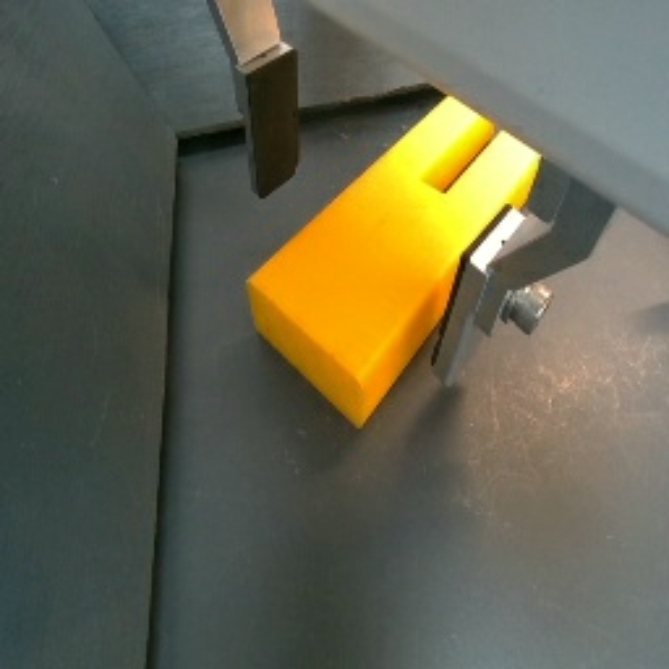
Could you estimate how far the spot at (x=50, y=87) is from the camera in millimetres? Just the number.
157

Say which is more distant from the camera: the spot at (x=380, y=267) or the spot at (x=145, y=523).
spot at (x=380, y=267)

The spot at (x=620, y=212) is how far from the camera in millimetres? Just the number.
183

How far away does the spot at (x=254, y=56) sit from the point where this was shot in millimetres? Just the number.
137

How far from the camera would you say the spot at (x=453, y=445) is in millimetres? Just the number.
129

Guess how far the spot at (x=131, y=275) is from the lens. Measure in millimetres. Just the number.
146

